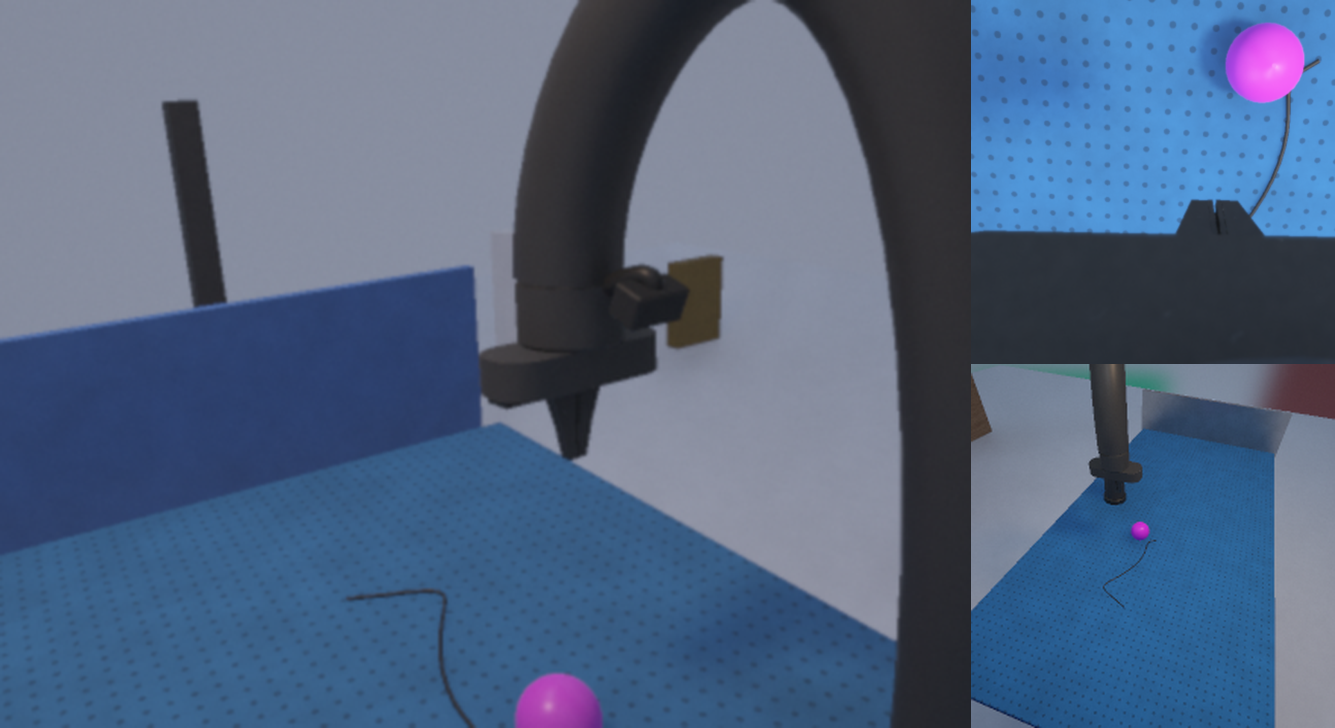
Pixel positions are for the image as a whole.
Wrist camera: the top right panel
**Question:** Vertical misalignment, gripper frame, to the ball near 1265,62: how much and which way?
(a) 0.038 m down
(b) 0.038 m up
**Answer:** b

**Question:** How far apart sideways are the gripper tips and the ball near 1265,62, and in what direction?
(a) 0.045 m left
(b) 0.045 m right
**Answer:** b

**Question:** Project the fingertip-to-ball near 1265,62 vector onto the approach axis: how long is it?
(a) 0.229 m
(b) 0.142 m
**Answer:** b

